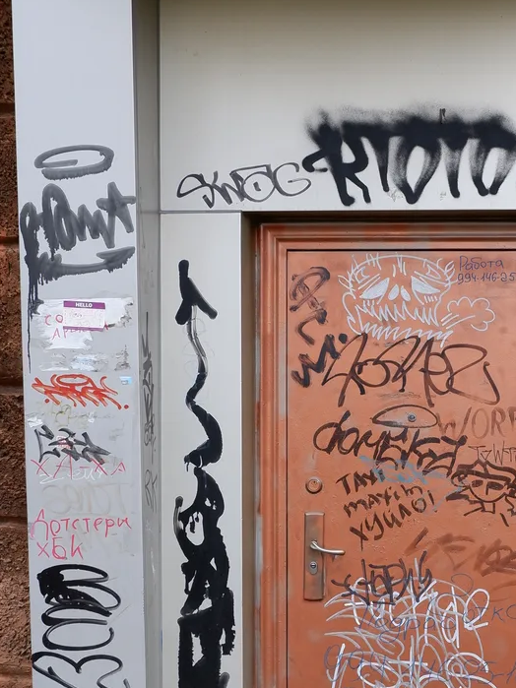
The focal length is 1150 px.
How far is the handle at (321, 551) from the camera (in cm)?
359.0
